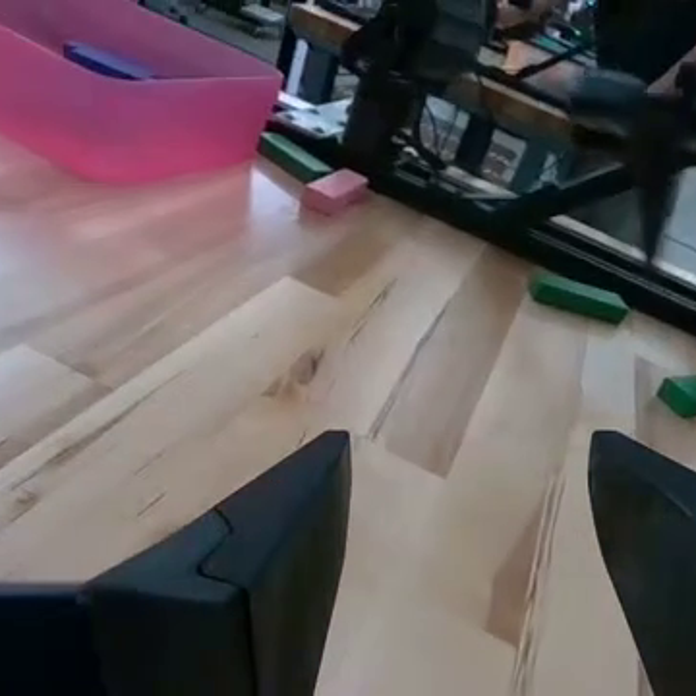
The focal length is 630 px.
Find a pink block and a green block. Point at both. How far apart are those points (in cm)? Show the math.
Pink block: at (341, 190), depth ≈ 47.5 cm
Green block: at (577, 298), depth ≈ 46.8 cm
Offset in the image plane ≈ 19.5 cm
Depth offset = 47.5 − 46.8 = 0.7 cm
Straight-line distance = √(offset in the image plane² + depth offset²) = √(19.5² + 0.7²) = 19.5 cm
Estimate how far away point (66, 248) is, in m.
0.314
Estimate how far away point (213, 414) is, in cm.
25.4
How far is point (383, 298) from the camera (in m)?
0.386
